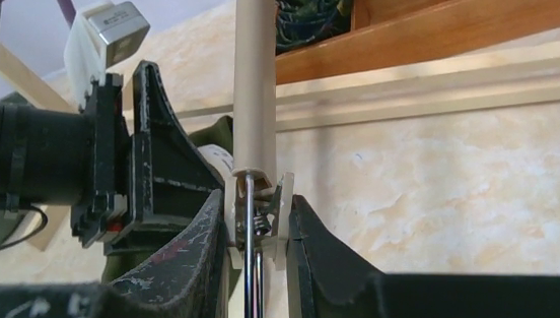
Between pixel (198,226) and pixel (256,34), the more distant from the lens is pixel (256,34).
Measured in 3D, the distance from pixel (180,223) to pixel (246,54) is 13.4 cm.
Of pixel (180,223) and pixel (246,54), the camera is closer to pixel (246,54).
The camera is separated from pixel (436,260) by 26.4 cm.
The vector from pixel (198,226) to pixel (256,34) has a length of 7.0 cm.
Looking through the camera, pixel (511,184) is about 27.1 cm away.
